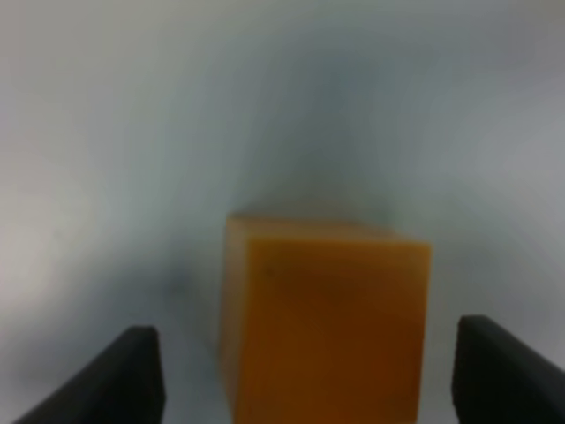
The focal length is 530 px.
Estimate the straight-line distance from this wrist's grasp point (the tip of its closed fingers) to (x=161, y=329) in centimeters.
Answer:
3.8

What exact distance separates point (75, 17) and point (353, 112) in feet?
0.239

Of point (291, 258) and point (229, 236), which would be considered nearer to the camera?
point (291, 258)

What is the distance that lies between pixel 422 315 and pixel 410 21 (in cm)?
8.4

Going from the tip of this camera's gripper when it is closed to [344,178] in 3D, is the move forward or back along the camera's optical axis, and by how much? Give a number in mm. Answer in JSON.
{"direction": "forward", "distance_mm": 23}

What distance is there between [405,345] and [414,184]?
57 mm

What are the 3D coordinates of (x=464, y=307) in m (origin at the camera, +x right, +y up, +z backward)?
(0.053, -0.026, -0.153)

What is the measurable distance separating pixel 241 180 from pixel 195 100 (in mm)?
23

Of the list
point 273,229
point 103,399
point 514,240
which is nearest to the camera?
point 103,399

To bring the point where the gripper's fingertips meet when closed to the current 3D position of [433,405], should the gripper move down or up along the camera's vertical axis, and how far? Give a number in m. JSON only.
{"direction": "down", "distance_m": 0.023}

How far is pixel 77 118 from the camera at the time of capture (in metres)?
0.128

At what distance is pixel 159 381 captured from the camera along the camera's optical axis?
4.59 inches

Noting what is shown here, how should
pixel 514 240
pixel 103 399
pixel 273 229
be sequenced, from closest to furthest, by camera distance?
pixel 103 399 < pixel 273 229 < pixel 514 240

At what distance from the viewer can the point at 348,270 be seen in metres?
0.100

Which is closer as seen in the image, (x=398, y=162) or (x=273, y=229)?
(x=273, y=229)

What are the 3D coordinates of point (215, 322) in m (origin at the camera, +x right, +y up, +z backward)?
(-0.017, -0.028, -0.137)

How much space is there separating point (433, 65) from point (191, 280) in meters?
0.088

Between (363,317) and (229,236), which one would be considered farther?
(229,236)

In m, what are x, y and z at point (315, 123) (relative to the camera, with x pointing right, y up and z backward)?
(0.009, 0.024, -0.141)

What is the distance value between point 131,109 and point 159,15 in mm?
24

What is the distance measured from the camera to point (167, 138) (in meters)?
0.133

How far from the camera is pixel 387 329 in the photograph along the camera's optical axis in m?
0.103

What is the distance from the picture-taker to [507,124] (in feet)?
0.504

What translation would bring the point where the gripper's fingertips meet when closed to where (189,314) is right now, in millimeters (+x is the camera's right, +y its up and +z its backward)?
(-28, 5, -16)

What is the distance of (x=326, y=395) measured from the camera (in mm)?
101

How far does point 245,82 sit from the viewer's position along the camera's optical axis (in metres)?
0.137

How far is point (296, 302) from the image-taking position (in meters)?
0.098
